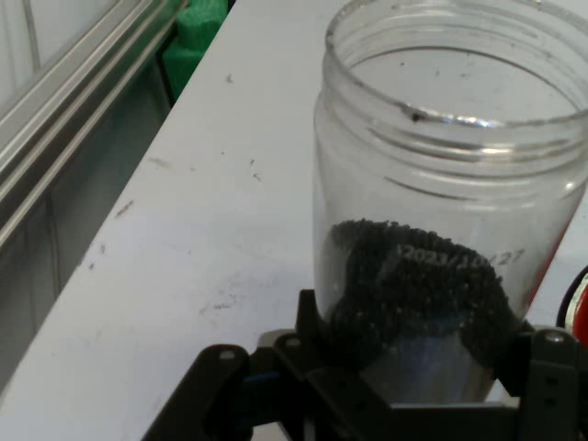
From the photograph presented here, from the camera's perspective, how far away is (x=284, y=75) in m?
0.52

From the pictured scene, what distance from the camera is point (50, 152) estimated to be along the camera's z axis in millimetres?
534

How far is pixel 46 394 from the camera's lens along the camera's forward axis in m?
0.30

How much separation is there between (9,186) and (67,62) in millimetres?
193

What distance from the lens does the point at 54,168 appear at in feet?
1.78

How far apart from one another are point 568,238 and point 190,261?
23.2cm

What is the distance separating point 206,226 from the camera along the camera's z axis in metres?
0.38

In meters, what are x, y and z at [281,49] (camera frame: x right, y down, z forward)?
(-0.013, -0.171, 0.557)

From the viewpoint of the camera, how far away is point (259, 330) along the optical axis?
31.2 cm

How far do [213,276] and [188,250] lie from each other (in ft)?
0.10

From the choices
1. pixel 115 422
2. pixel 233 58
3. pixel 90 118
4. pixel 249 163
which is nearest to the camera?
pixel 115 422

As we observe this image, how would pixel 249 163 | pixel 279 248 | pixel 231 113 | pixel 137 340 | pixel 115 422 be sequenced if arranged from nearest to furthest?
pixel 115 422
pixel 137 340
pixel 279 248
pixel 249 163
pixel 231 113

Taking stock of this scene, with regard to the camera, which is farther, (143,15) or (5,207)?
(143,15)

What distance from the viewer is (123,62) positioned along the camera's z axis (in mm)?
657

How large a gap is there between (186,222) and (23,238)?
1.029 ft

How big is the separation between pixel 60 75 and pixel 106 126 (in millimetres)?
170

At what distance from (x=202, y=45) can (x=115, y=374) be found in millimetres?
566

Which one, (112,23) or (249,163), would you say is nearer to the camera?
(249,163)

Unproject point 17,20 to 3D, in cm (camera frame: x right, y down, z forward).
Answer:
(-29.4, -21.2, 59.5)

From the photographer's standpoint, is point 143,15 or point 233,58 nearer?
point 233,58

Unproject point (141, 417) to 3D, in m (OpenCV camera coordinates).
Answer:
(-0.077, 0.100, 0.283)

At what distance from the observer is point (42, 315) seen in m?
0.65

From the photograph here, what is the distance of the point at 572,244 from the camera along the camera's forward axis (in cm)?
33.1
